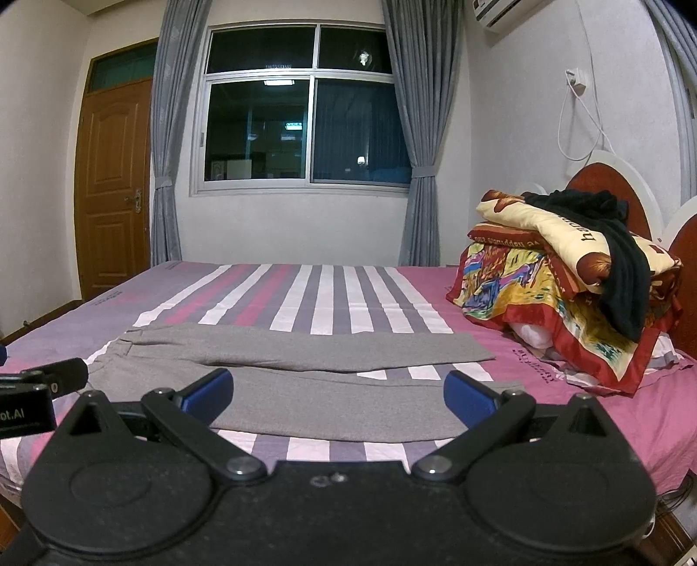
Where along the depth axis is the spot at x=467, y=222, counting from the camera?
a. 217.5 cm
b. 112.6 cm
a. 217.5 cm
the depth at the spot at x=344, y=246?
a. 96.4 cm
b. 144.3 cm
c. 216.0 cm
c. 216.0 cm
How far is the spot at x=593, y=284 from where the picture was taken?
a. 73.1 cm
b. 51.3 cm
b. 51.3 cm
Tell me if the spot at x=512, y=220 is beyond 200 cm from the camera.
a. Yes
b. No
b. No
